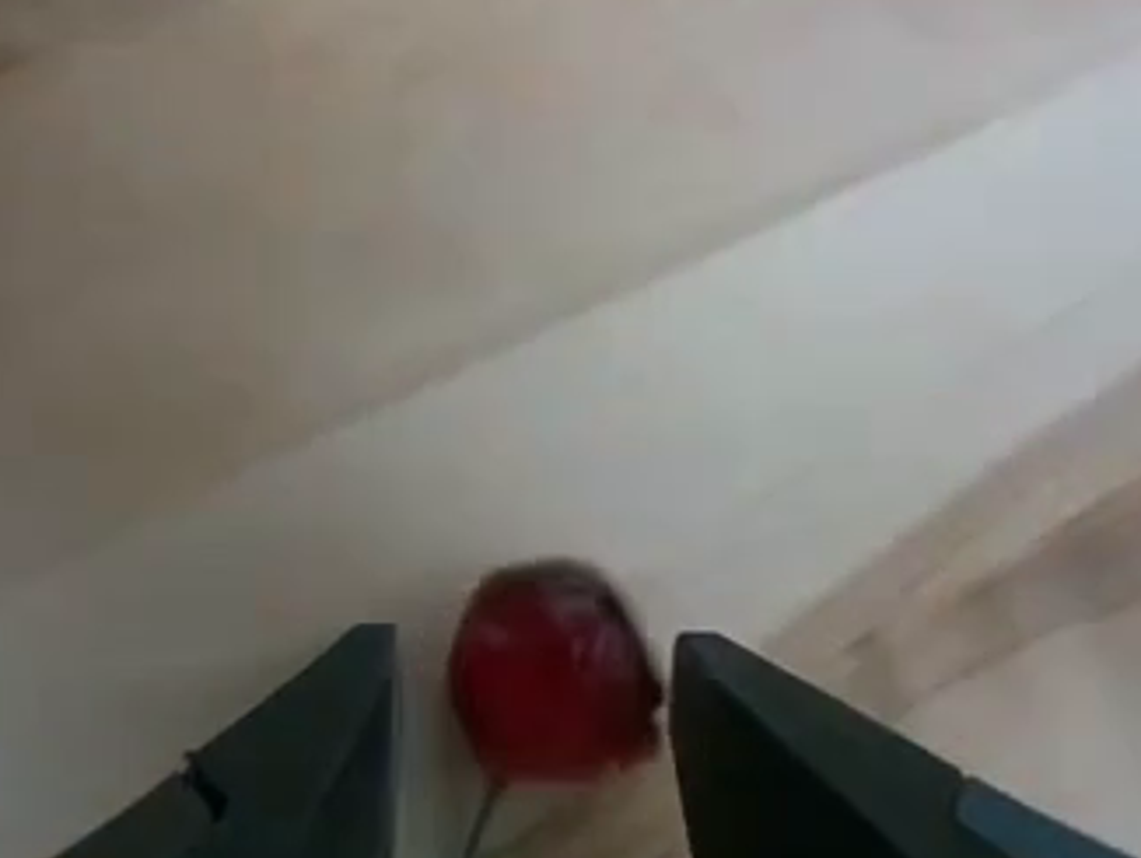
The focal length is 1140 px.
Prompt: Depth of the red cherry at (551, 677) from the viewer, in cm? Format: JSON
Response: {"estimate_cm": 10.6}

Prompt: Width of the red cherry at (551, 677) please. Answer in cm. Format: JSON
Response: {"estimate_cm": 2.0}

